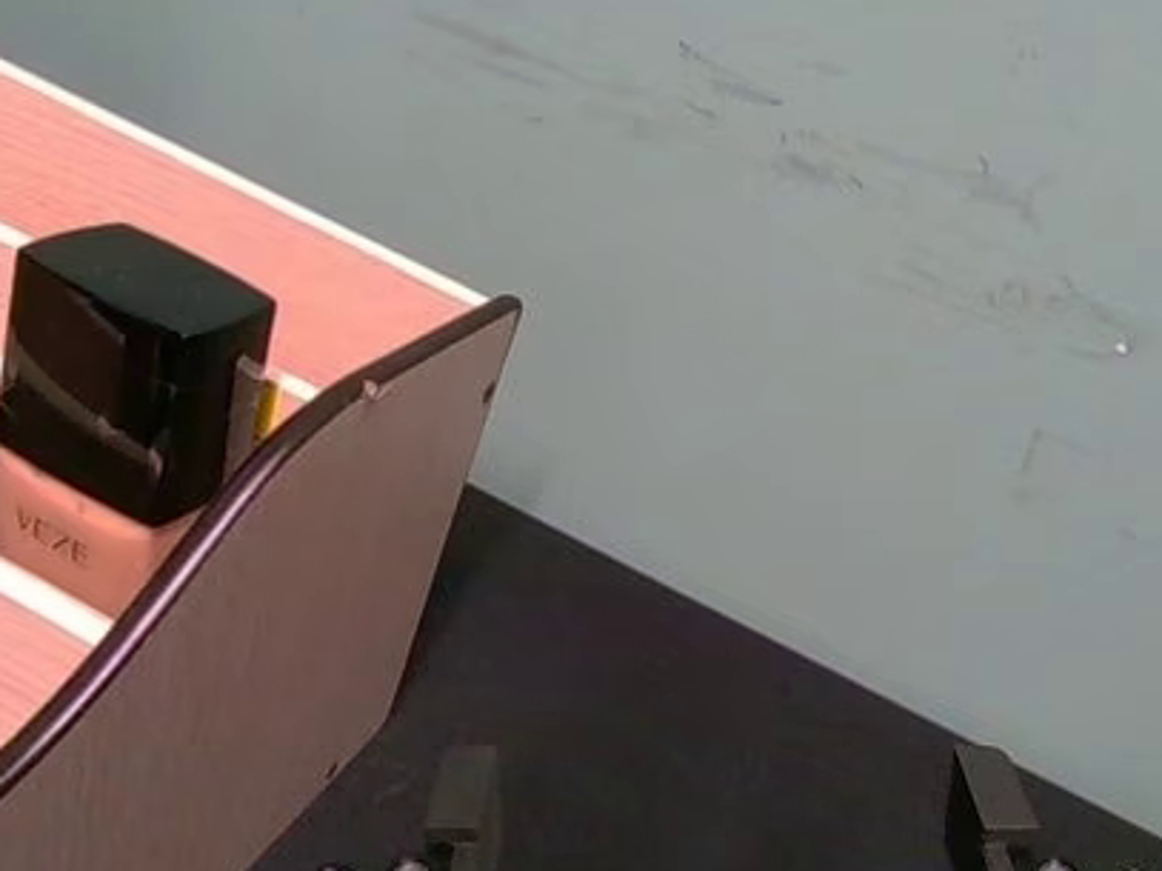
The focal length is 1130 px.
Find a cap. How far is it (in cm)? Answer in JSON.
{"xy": [138, 338], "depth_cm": 18.5}
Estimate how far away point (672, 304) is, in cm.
41.3
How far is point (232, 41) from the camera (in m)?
0.432
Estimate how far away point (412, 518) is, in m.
0.262
